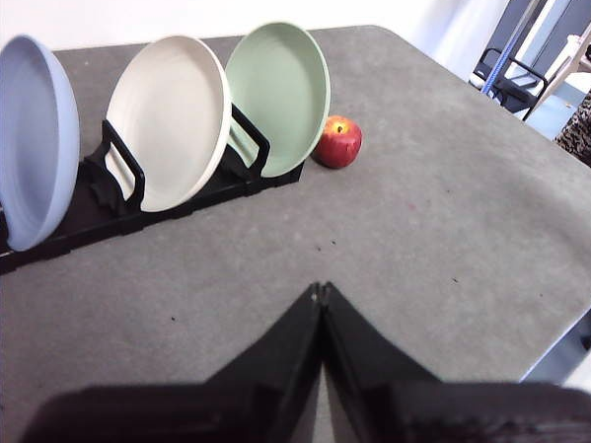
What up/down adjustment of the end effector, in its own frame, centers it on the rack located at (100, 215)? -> Down 11.2 cm.
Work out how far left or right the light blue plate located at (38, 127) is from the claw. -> Left 27.5 cm.
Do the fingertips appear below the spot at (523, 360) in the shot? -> No.
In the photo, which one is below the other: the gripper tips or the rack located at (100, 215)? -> The gripper tips.
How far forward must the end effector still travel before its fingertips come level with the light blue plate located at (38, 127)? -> 32.3 cm.
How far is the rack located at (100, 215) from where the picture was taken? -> 49.9 cm.
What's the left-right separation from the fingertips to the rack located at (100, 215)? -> Left 24.5 cm.
